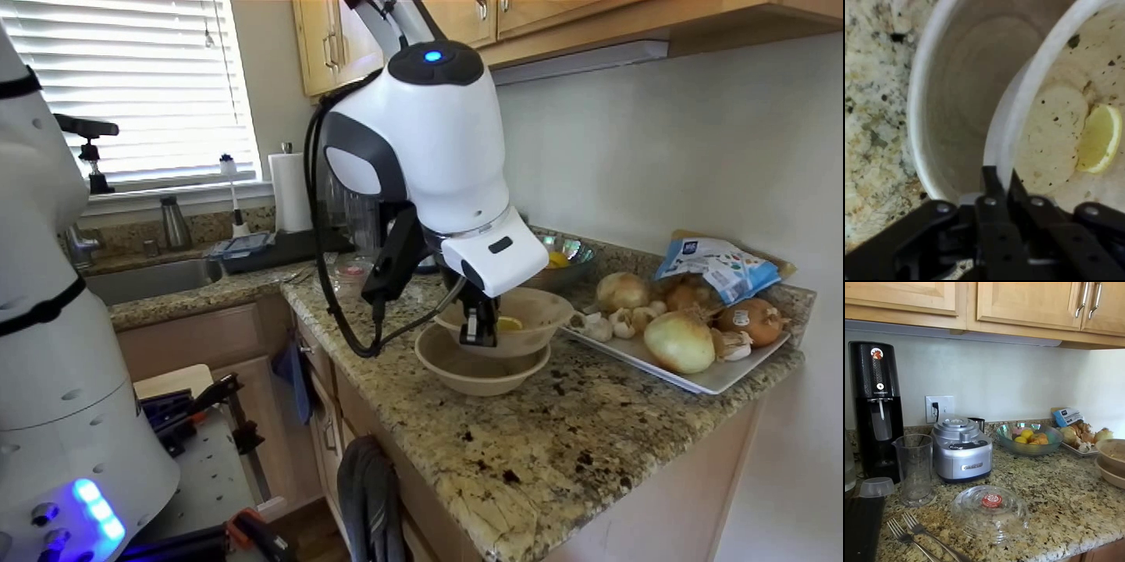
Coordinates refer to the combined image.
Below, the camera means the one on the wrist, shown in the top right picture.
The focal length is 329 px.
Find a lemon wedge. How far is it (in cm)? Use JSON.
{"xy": [1099, 138], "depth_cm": 24.8}
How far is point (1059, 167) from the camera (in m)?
0.26
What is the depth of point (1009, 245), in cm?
9.5
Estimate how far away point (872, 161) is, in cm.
24.7
